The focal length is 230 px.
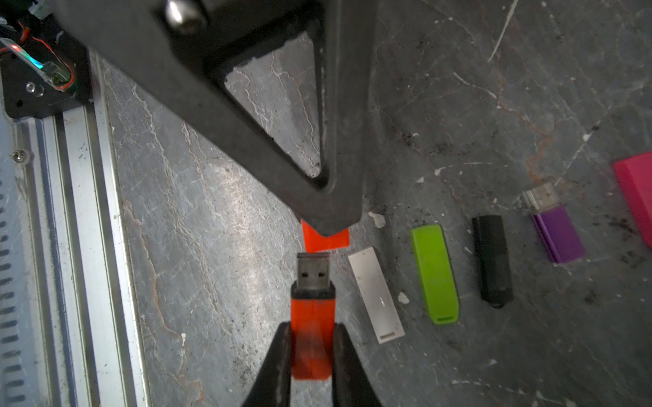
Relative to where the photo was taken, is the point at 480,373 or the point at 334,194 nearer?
the point at 334,194

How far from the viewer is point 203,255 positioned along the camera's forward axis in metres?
0.174

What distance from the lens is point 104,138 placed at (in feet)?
0.622

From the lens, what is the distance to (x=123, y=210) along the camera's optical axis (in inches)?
7.23

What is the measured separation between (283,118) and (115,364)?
219 millimetres

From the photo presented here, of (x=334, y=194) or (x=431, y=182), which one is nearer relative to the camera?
(x=334, y=194)

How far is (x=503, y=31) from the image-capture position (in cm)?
16.0

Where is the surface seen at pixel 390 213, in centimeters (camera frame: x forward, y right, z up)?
(16.2, 5.3, -0.6)

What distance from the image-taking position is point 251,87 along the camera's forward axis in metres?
0.177

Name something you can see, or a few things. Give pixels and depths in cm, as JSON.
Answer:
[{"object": "orange plastic cap", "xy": [327, 241], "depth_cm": 8.5}]

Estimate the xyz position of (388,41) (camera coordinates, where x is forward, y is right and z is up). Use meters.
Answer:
(0.168, 0.054, 0.112)

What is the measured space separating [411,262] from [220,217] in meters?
0.142

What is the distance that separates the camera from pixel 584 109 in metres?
0.152

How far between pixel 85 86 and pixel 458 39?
294mm

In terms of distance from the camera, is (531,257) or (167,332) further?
(167,332)

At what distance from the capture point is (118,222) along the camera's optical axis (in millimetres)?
184

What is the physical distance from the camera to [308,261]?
0.088 meters

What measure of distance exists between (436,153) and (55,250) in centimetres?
30.8
